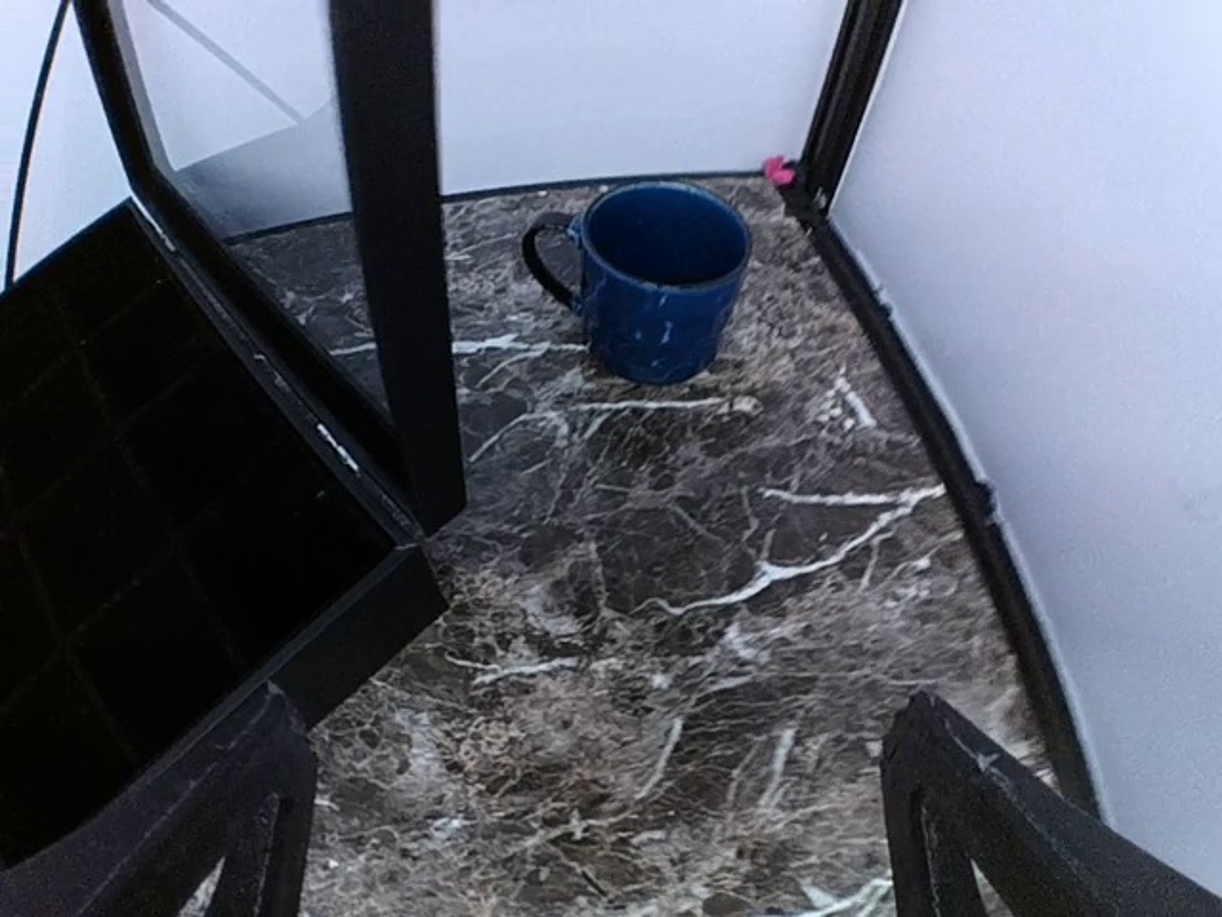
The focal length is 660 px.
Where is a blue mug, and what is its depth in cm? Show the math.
Pixel: (663, 247)
Edge pixels: (601, 197), (715, 350)
Apparent size = sqrt((715 - 601)^2 + (350 - 197)^2) = 191 px
Actual size ≈ 10.4 cm
Distance = focal length * actual size / apparent size = 660 * 10.4 / 191 = 35.9 cm
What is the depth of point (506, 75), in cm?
40.1
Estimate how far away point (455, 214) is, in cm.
44.7
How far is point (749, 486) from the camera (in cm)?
34.5
